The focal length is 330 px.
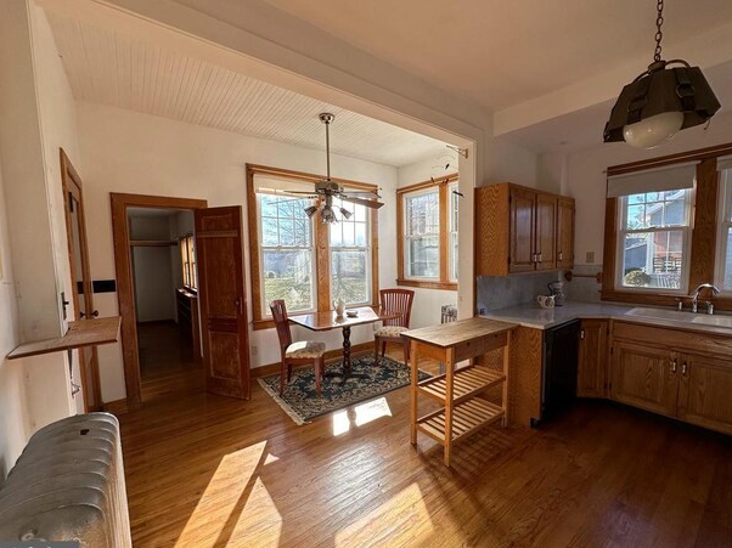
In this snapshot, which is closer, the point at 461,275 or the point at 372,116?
the point at 372,116

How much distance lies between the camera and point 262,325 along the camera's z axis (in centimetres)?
403

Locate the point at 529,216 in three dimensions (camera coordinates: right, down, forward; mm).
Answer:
(1537, -532, 3029)

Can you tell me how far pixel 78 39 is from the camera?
7.27 ft

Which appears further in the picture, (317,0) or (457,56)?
(457,56)

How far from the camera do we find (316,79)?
6.62ft

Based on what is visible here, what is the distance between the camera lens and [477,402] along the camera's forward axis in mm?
2886

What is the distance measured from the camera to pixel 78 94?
9.50 feet

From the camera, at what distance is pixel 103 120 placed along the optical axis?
10.2 feet

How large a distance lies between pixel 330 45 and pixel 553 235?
8.96 feet

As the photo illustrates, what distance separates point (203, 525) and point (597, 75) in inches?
158

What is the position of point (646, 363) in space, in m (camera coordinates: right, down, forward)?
(2.38, 0.77, 2.69)

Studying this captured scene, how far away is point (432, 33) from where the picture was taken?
204 cm

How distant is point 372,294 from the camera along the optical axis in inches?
202

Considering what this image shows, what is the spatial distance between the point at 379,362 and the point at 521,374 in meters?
1.99

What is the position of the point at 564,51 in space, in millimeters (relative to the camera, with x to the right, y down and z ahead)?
(1351, -1505, 2209)

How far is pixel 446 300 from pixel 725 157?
3.02 meters

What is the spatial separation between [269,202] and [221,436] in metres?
2.68

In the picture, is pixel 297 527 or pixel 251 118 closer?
pixel 297 527

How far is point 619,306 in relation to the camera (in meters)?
3.31

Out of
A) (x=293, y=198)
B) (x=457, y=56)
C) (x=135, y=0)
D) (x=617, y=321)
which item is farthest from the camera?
(x=293, y=198)

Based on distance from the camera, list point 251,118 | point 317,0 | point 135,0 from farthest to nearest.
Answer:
point 251,118, point 317,0, point 135,0

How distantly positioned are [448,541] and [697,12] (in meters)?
3.24
